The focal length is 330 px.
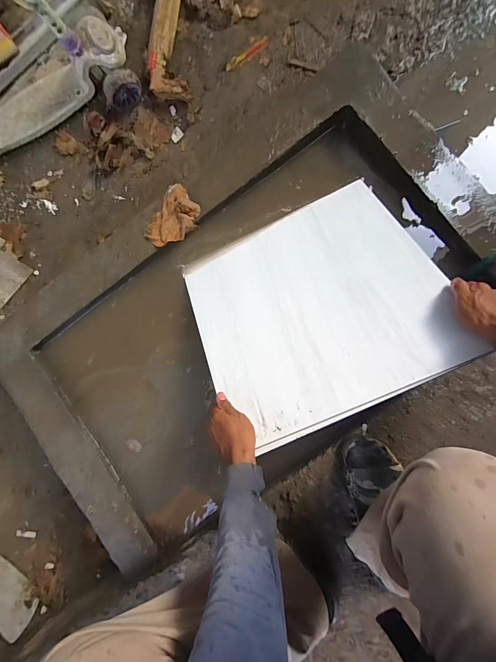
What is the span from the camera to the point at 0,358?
86.3cm

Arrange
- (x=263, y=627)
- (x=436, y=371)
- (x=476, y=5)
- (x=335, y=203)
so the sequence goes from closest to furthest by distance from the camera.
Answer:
(x=263, y=627)
(x=436, y=371)
(x=335, y=203)
(x=476, y=5)

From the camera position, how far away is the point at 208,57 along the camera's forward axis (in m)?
1.068

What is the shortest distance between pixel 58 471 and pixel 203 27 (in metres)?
1.416

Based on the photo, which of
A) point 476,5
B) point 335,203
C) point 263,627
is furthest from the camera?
point 476,5

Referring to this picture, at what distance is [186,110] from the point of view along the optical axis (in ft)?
3.373

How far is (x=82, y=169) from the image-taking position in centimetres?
108.3

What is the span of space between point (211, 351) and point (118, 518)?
487mm

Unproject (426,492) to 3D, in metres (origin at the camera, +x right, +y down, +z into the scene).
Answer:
(0.143, 0.129, 0.261)

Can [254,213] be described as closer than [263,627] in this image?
No

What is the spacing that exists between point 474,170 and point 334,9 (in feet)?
2.228

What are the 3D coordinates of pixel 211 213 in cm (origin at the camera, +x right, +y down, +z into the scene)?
(-9.5, -30.4, 84.5)

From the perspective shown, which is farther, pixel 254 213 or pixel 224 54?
pixel 224 54

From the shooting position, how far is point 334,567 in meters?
0.687

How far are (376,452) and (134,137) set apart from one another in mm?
1130

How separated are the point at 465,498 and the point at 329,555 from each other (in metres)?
0.560

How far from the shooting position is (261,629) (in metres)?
0.340

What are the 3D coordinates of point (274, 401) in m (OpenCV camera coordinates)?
(0.050, 0.135, 0.624)

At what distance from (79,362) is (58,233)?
0.499 meters

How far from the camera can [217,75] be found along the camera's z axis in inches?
41.51

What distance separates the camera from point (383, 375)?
22.80 inches

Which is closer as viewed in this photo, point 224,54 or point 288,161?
point 288,161

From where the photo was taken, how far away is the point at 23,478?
1.080m
